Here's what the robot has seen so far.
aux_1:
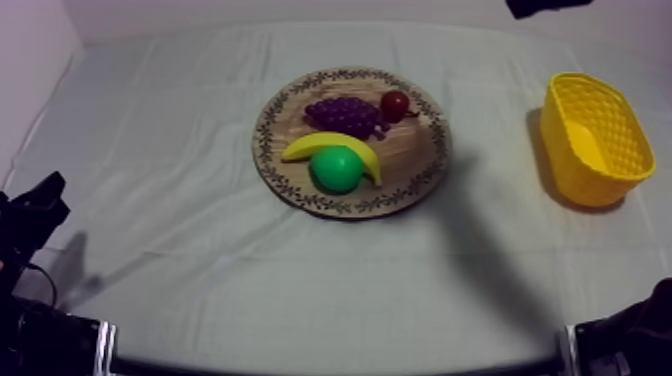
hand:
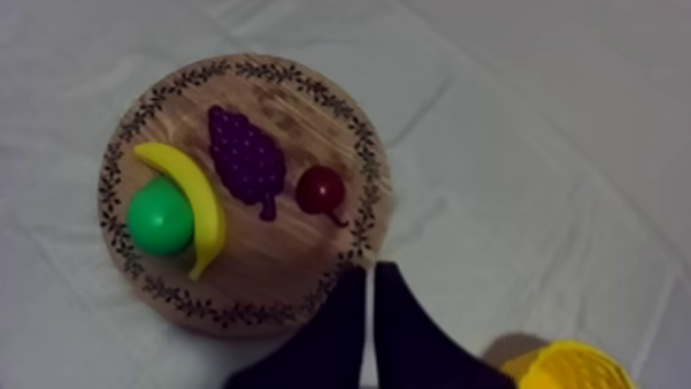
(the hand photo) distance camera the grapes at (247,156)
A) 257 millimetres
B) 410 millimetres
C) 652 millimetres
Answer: B) 410 millimetres
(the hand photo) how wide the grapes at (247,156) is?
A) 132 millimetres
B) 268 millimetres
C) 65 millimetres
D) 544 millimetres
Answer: C) 65 millimetres
